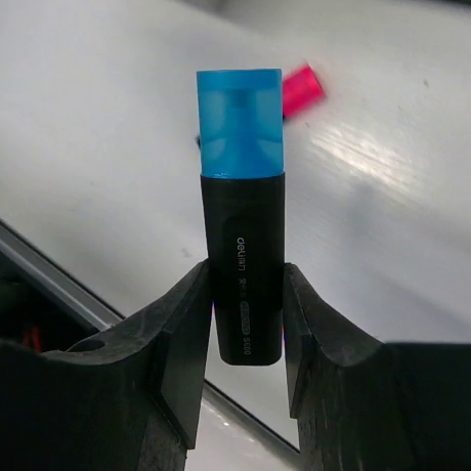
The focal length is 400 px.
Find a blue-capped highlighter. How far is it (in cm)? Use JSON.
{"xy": [244, 179], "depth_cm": 12.2}
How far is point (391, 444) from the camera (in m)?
0.031
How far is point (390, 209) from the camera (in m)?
0.279
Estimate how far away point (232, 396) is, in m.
0.326
